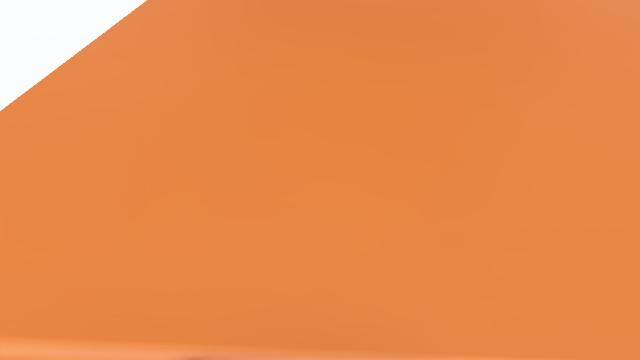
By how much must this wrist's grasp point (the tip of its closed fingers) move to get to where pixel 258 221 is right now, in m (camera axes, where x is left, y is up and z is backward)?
(0.012, 0.003, 0.101)

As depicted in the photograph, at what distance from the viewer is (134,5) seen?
0.152 m

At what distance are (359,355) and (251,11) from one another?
0.101 meters

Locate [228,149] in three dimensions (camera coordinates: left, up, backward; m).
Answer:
(0.016, 0.005, -0.049)

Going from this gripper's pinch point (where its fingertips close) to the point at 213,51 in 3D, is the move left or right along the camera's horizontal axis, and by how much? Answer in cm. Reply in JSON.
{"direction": "left", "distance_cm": 3.2}

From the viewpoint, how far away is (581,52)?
0.071m

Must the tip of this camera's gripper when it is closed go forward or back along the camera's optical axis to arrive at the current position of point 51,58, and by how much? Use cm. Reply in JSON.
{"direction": "forward", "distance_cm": 2.7}

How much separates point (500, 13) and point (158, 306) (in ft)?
0.383

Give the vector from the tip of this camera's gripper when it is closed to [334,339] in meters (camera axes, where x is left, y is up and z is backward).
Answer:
(0.002, -0.008, 0.110)

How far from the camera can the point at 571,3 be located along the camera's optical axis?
9.5cm

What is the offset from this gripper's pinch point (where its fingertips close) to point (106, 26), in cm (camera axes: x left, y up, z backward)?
(12.4, 9.5, -1.8)

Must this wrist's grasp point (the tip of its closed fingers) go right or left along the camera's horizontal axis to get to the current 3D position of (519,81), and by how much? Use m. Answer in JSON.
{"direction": "right", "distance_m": 0.041}

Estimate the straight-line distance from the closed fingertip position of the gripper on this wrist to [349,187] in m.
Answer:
0.097

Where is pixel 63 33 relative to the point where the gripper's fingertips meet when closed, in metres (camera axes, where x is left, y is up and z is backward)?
(0.150, 0.093, -0.020)

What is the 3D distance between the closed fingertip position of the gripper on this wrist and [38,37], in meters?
0.191

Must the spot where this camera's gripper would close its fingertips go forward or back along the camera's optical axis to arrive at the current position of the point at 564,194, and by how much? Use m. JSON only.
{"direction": "back", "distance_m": 0.098}

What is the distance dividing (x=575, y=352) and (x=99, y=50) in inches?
4.29

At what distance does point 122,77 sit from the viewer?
2.55 inches

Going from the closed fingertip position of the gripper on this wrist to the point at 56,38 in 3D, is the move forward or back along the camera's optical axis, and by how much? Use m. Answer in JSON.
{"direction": "forward", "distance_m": 0.022}

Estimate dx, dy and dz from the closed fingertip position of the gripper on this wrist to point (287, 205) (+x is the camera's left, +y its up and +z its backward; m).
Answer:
(0.008, 0.005, 0.099)
